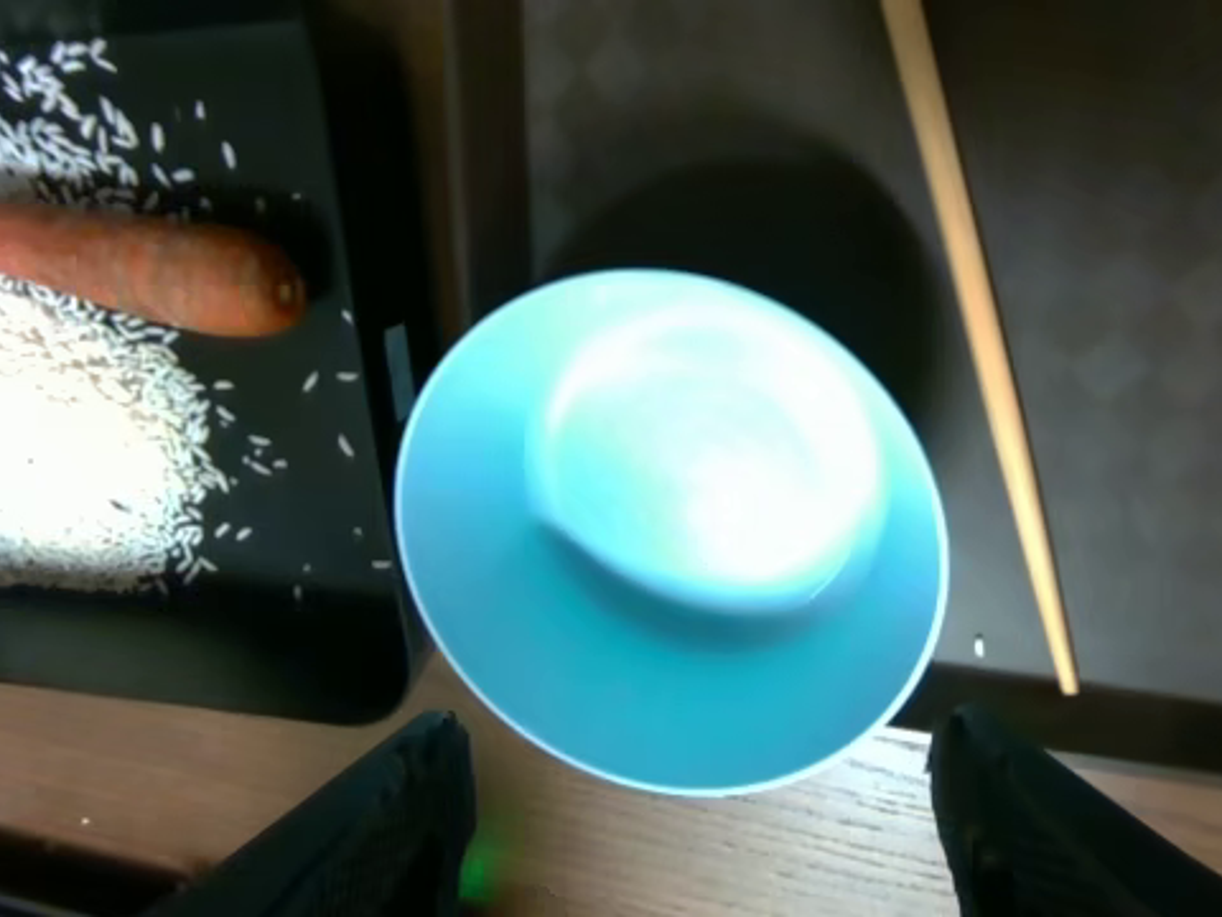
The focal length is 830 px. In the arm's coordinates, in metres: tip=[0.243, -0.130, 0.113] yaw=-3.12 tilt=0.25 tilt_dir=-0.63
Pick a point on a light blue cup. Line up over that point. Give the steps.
Light blue cup: pixel (673, 536)
Going straight down, the gripper lands at: (785, 461)
Error right in the picture: about -0.030 m
Error up in the picture: about -0.024 m
Picture right, in the arm's axes = (cos(yaw), sin(yaw)) = (cos(-3.12), sin(-3.12)) = (-1.000, -0.022)
Picture up, in the arm's axes = (-sin(yaw), cos(yaw)) = (0.022, -1.000)
Move = error right * picture right + error up * picture up = -0.030 * (-1.000, -0.022) + (-0.024) * (0.022, -1.000) = (0.029, 0.025) m
New position = tip + move = (0.243, -0.130) + (0.029, 0.025) = (0.272, -0.105) m
Length of the move = sqrt(0.029^2 + 0.025^2) = 0.038 m
Lined up to begin with (within 0.02 m)? 0.038 >= 0.02, so no
